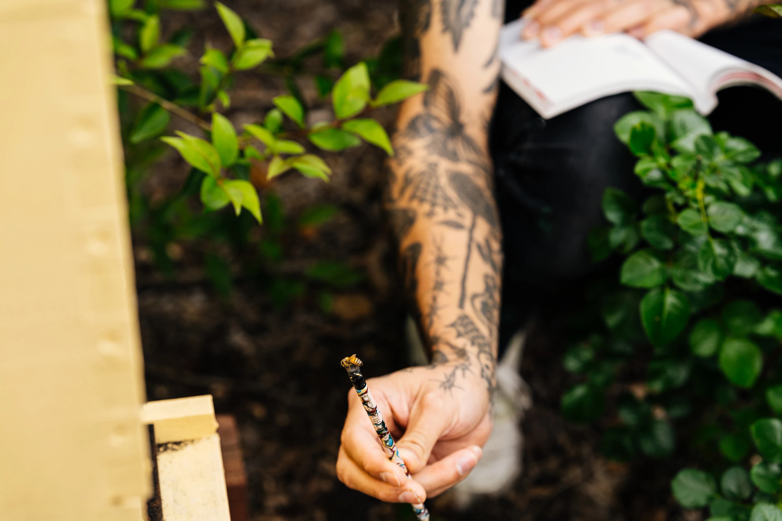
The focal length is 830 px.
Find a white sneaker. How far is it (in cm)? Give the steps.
Position in the image: (503, 419)
Opposite edges: (500, 492), (513, 336)
Size in pixels = sqrt((513 - 500)^2 + (492 - 336)^2) = 157 px
True size ≈ 17.0 cm
Distance = focal length * true size / size in pixels = 830 * 17.0 / 157 = 89.9 cm
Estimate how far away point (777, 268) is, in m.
0.613
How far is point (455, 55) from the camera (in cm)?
73.1
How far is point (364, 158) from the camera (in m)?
1.203
